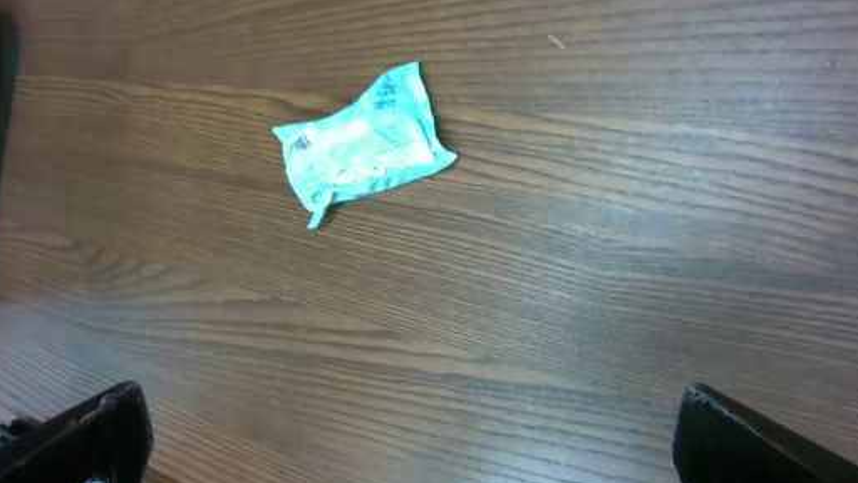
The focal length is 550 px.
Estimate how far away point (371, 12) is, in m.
0.408
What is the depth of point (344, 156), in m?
0.364
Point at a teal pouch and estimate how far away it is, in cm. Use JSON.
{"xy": [364, 150], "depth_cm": 35.9}
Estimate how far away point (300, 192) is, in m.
0.403
